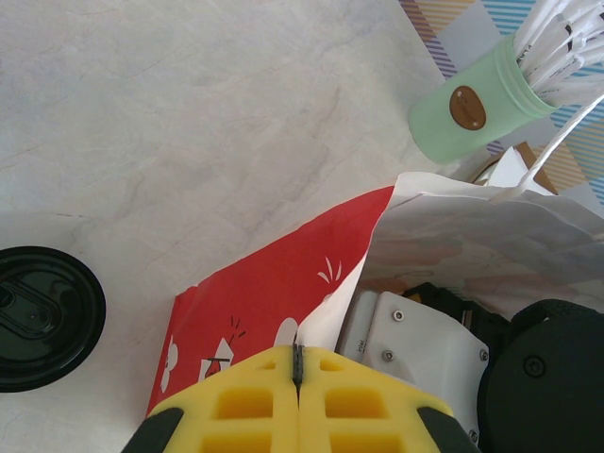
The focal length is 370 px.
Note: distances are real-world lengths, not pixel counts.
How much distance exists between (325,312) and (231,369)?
0.113 ft

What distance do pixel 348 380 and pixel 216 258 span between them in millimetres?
280

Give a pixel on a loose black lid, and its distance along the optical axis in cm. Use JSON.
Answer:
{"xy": [38, 316], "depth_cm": 24.9}

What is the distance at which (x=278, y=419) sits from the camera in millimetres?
61

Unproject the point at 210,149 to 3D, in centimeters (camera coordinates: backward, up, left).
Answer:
(-36.7, 7.7, 8.5)

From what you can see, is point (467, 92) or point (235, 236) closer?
point (235, 236)

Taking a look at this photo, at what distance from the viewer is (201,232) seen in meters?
0.34

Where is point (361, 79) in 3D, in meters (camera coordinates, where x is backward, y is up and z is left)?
(-0.509, 0.204, -0.090)

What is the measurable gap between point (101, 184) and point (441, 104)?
1.362 ft

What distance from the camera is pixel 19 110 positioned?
293mm

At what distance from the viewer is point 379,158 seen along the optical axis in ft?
1.59

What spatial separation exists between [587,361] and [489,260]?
0.10m

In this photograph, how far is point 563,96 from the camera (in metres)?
0.41

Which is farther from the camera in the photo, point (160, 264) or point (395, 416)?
point (160, 264)

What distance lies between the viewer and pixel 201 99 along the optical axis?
1.236 ft

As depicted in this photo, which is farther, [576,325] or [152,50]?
[152,50]

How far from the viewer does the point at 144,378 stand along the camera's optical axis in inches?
11.26

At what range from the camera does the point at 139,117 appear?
34.0cm
